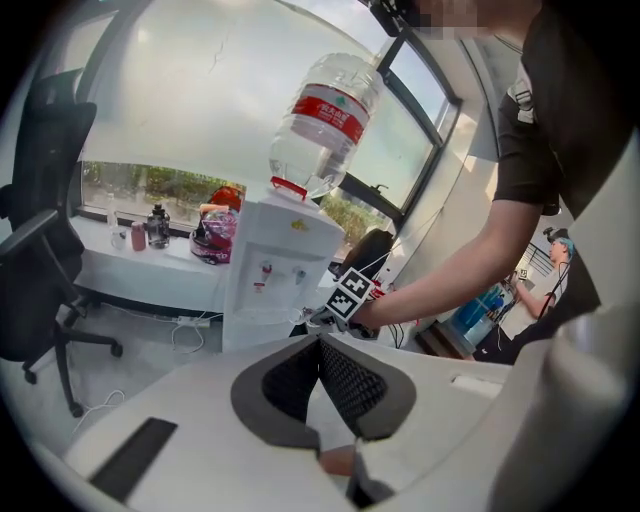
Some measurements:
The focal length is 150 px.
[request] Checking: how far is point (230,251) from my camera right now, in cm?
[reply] 67.1 centimetres
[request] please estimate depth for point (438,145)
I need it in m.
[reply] 1.006 metres
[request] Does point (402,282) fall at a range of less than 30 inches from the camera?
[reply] No
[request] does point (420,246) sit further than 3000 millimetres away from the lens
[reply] No
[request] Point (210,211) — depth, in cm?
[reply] 62.4 centimetres
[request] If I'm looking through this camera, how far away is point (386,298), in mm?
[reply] 280 millimetres
